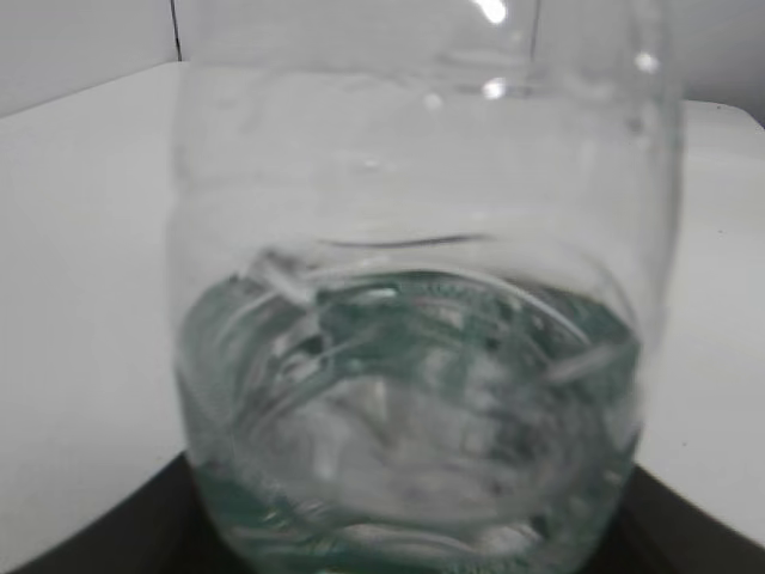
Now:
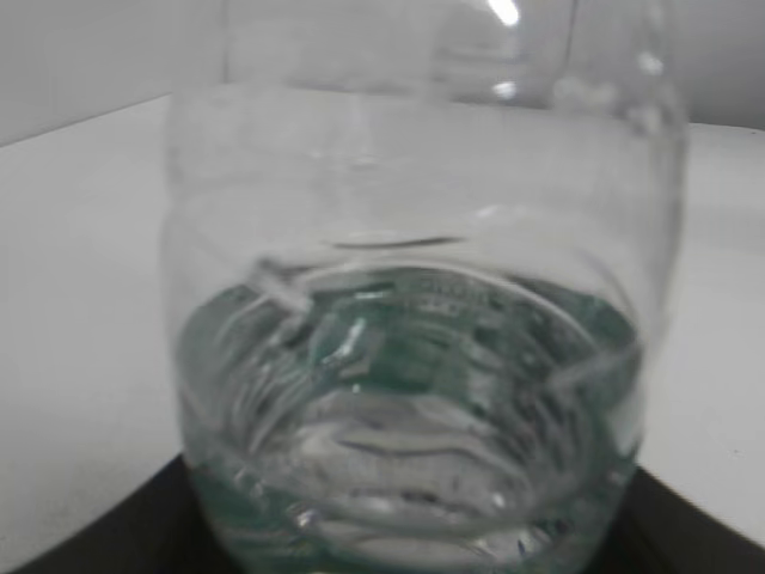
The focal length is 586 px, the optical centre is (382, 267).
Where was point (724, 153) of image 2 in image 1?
[688, 134]
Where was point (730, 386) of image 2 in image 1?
[683, 380]
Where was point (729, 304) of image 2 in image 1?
[685, 292]
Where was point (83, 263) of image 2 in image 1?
[24, 265]
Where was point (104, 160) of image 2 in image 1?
[52, 151]
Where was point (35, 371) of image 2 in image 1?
out of view
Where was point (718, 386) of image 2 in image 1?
[671, 380]
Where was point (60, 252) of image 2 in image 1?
[1, 253]
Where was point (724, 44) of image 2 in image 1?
[690, 22]
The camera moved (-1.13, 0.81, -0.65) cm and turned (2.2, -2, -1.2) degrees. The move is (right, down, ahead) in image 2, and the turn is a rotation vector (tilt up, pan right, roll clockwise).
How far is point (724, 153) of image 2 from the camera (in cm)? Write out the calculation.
In image 1: (688, 134)
Lens distortion: small
With the camera's turn undone = (688, 134) rotated by (-2.2, 2, 1.2) degrees = (715, 162)
Disparity in x = 715 - 724 = -9 px, too small to triangulate
Depth ≈ 49.7 cm
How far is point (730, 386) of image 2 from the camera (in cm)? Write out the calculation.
In image 1: (683, 380)
Lens distortion: small
With the camera's turn undone = (683, 380) rotated by (-2.2, 2, 1.2) degrees = (709, 413)
Disparity in y = 413 - 386 = 27 px
Pixels from centre = 413 - 267 = 146 px
Depth = (focal length * move down - pixels from centre * move ahead) / disparity = (586 * 0.81 - 146 * (-0.65)) / 27 = (474.66 - (-94.9)) / 27 = 569.56 / 27 = 21.1 cm
